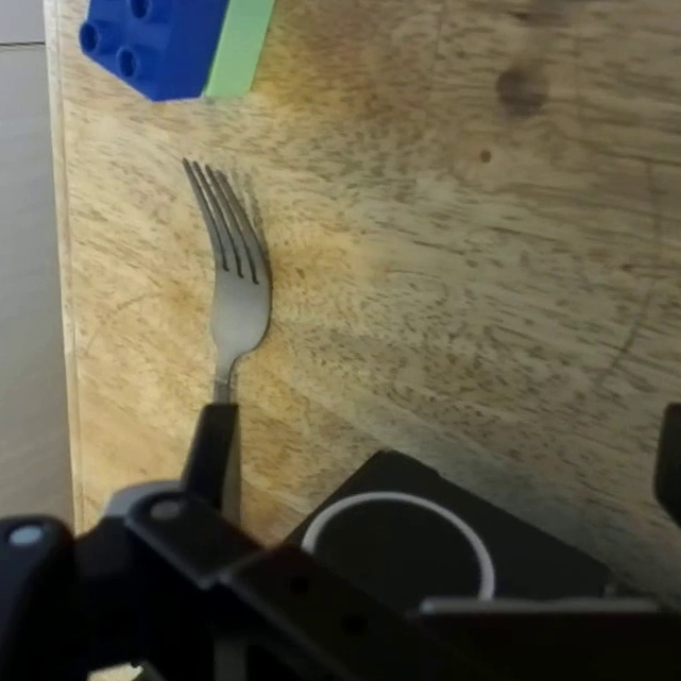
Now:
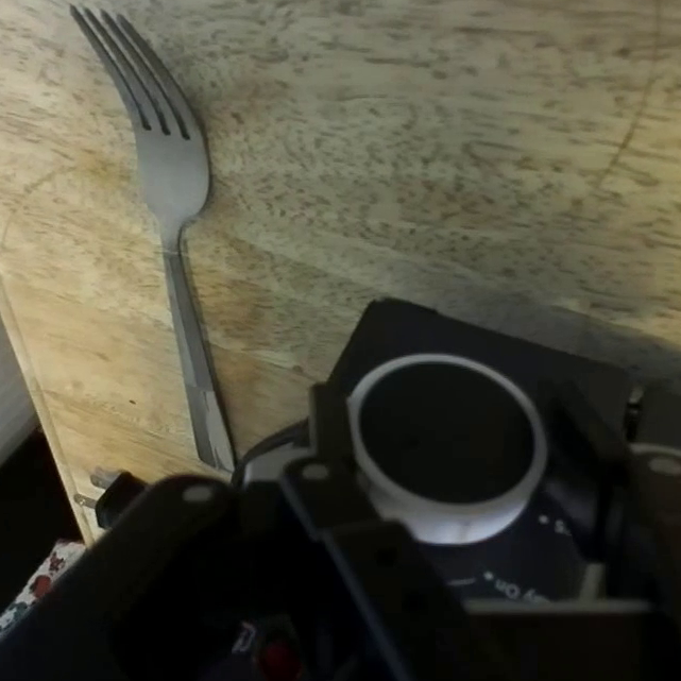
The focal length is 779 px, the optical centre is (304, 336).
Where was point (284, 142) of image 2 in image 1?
[335, 301]
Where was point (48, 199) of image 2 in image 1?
[133, 317]
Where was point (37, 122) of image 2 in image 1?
[141, 251]
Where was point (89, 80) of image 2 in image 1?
[190, 223]
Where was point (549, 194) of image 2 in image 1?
[556, 385]
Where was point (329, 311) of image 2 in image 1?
[349, 463]
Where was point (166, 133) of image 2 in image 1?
[240, 276]
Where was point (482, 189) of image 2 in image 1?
[498, 370]
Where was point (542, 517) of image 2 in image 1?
hidden
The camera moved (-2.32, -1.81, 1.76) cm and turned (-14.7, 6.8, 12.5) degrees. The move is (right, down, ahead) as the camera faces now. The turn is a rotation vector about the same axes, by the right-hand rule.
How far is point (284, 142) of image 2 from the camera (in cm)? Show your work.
Same point in image 1: (335, 301)
Lens distortion: small
With the camera's turn undone = (335, 301) rotated by (14.7, -6.8, -12.5) degrees = (211, 99)
Disparity in x = 211 - 284 = -73 px
Pixels from centre = 211 - 304 = -93 px
Depth = (focal length * move right - pixels from centre * move ahead) / disparity = (779 * (-2.32) - (-93) * 1.76) / (-73) = (-1807.28 - (-163.68)) / (-73) = -1643.6 / (-73) = 22.5 cm
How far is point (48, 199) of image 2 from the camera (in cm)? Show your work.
Same point in image 1: (133, 317)
Lens distortion: small
With the camera's turn undone = (133, 317) rotated by (14.7, -6.8, -12.5) degrees = (3, 160)
Disparity in x = 3 - 48 = -45 px
Pixels from centre = 3 - 304 = -301 px
Depth = (focal length * move right - pixels from centre * move ahead) / disparity = (779 * (-2.32) - (-301) * 1.76) / (-45) = (-1807.28 - (-529.76)) / (-45) = -1277.52 / (-45) = 28.4 cm
